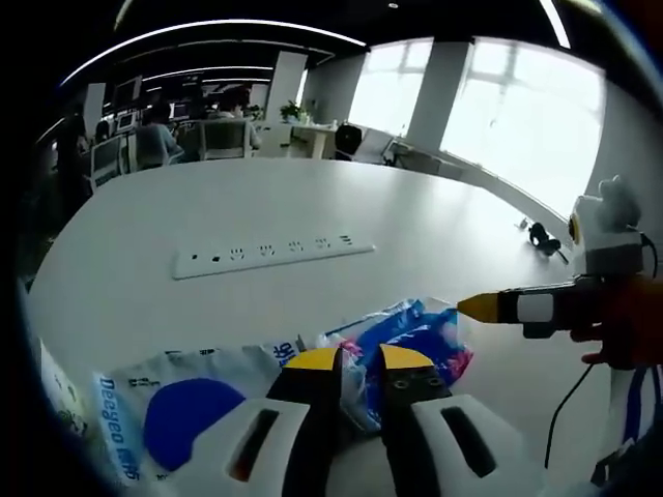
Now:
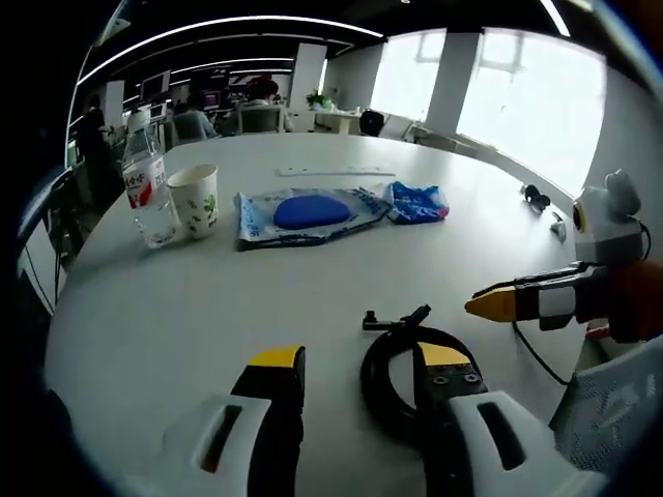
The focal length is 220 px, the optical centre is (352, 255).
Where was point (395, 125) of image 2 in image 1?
[374, 141]
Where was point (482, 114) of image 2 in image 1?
[468, 130]
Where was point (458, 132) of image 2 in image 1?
[442, 148]
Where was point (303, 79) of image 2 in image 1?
[280, 89]
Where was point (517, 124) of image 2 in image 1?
[507, 141]
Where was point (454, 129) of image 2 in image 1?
[437, 146]
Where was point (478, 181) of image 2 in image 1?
[481, 228]
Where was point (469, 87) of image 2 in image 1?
[456, 100]
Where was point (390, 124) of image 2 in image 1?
[368, 140]
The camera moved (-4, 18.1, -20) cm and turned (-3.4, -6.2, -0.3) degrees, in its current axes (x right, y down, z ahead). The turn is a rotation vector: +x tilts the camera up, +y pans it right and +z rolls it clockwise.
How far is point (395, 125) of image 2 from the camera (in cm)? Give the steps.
In image 1: (374, 141)
Lens distortion: too large to triangulate
Depth ~ 218.9 cm
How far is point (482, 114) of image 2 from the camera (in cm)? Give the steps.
In image 1: (468, 130)
Lens distortion: too large to triangulate
Depth ~ 191.7 cm
